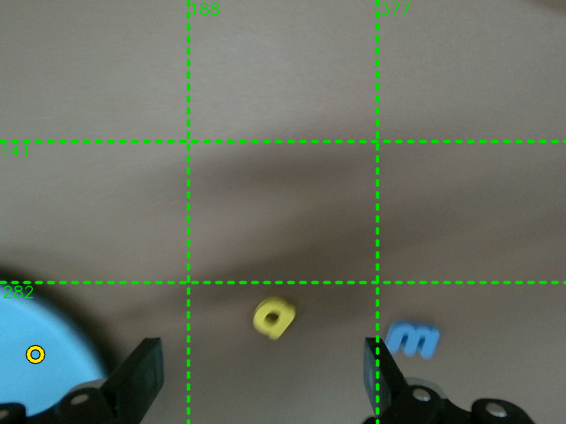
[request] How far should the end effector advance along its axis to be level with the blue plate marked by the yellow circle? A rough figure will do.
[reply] 66 mm
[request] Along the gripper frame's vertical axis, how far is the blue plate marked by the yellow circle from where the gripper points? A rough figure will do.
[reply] Down 39 mm
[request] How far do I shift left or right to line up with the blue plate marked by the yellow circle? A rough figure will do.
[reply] Left 162 mm
